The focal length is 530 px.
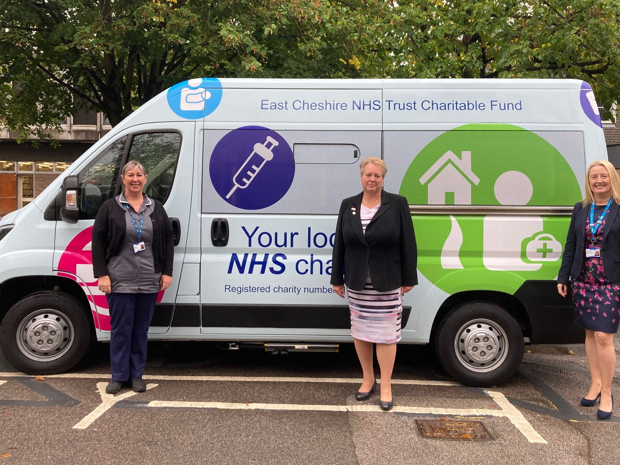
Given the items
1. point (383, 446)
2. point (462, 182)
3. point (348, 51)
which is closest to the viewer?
point (383, 446)

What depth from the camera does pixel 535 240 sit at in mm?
4324

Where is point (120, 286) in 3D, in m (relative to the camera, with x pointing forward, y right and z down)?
(4.19, -1.49, 0.42)

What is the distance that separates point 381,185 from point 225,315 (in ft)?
5.73

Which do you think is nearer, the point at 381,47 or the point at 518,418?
the point at 518,418

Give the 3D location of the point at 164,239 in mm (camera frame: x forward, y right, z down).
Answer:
(4287, -1169, 53)

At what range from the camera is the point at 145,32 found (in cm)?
718

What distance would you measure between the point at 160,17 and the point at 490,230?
198 inches

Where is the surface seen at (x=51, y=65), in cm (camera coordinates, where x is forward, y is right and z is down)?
(906, -442, -286)

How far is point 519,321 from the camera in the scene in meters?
4.57

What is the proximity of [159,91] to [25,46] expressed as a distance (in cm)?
214

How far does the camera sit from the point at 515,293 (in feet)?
14.2

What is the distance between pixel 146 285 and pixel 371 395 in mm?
2031

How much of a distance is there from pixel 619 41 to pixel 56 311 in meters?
8.36

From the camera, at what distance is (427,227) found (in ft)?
14.3

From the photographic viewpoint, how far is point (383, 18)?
8.55 m

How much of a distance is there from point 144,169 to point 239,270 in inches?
46.4

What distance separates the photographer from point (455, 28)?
8.32 metres

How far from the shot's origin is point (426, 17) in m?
8.51

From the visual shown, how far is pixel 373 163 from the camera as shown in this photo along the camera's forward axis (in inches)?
150

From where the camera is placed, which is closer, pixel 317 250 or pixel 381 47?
pixel 317 250

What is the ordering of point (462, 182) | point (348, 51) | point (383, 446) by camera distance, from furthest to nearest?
point (348, 51) → point (462, 182) → point (383, 446)

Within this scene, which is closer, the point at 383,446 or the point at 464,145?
the point at 383,446
